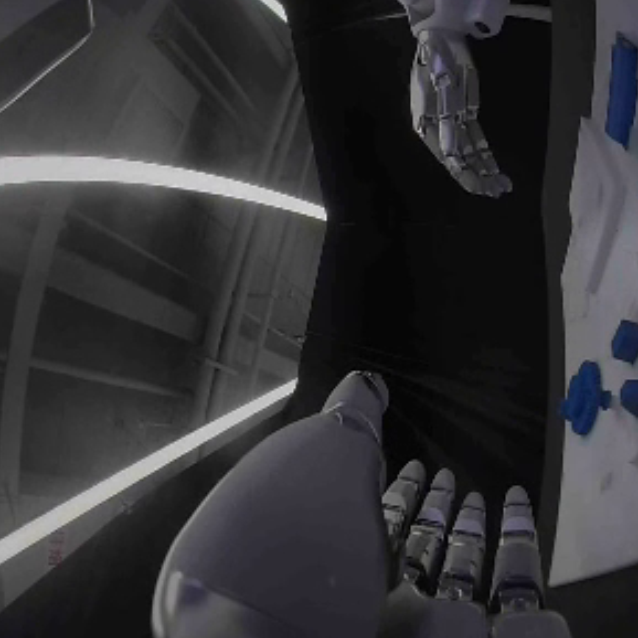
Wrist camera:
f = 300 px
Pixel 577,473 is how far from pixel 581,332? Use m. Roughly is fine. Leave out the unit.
0.12
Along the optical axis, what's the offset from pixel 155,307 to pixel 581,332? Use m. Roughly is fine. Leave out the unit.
-1.83
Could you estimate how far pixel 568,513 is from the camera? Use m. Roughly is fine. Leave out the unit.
0.18
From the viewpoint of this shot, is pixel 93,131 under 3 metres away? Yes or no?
yes
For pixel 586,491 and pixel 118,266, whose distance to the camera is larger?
pixel 118,266
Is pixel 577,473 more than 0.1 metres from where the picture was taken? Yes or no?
yes
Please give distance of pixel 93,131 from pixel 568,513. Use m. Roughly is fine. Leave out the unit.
2.71
